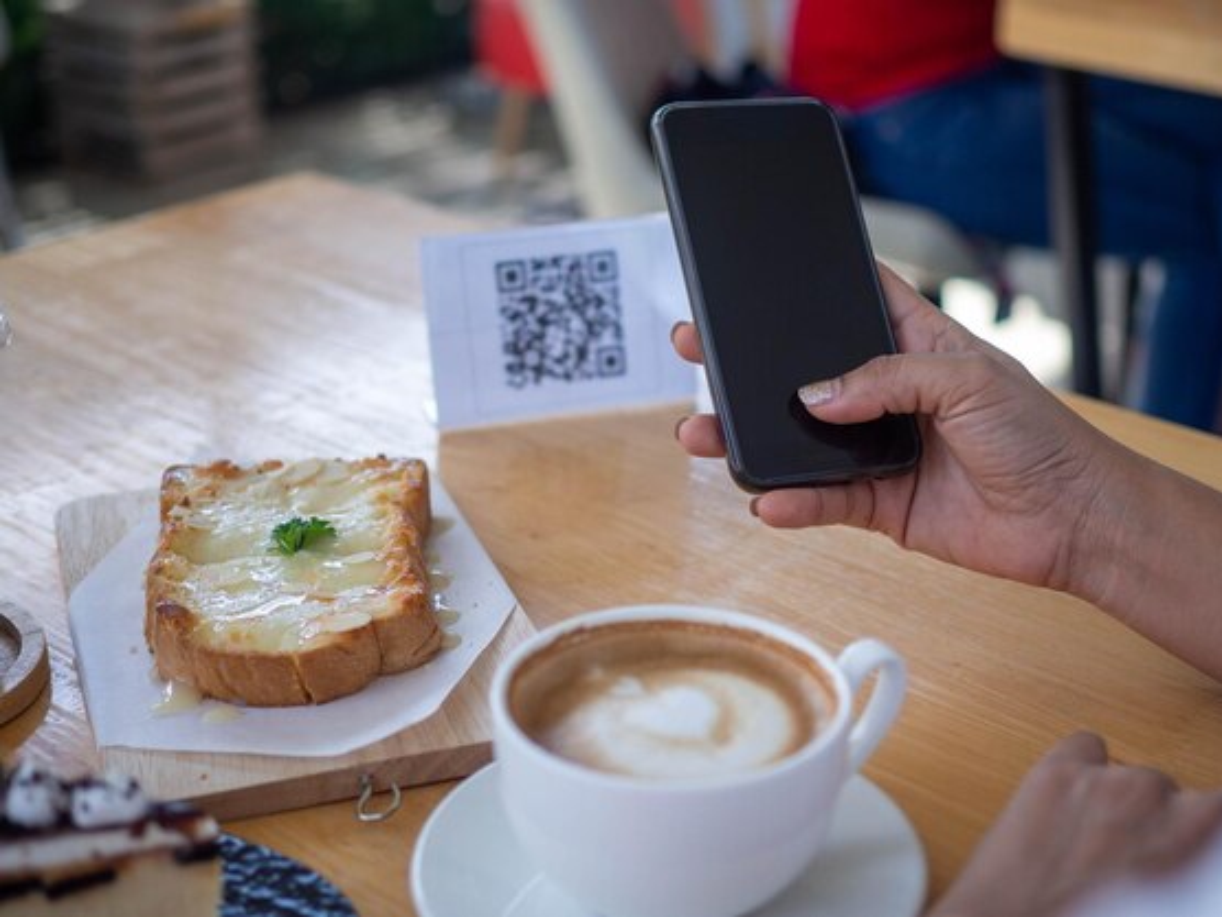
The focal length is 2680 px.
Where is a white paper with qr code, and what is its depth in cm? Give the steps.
Position in the image: (554, 319)
Edge pixels: (431, 337), (686, 302)
Apparent size = √((686 - 431)² + (337 - 302)²) = 257 px
Physical size ≈ 11.5 cm
Distance = focal length · physical size / apparent size = 2680 · 11.5 / 257 = 119.9 cm
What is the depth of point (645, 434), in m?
1.186
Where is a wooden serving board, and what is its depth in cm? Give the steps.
Position in the image: (267, 772)
Edge pixels: (64, 588), (469, 772)
Apparent size = √((469 - 64)² + (772 - 588)²) = 445 px
Physical size ≈ 15.1 cm
Distance = focal length · physical size / apparent size = 2680 · 15.1 / 445 = 90.9 cm
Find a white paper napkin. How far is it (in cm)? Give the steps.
Position in the image: (271, 726)
Edge pixels: (82, 678), (495, 634)
Apparent size = √((495 - 82)² + (678 - 634)²) = 415 px
Physical size ≈ 14.7 cm
Distance = focal length · physical size / apparent size = 2680 · 14.7 / 415 = 94.9 cm
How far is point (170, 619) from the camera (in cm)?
93.9
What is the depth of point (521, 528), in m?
1.088
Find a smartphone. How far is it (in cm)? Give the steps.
Position in the image: (779, 284)
Edge pixels: (735, 104), (827, 482)
Apparent size = √((827 - 735)² + (482 - 104)²) = 389 px
Physical size ≈ 15.1 cm
Distance = focal length · physical size / apparent size = 2680 · 15.1 / 389 = 104.0 cm
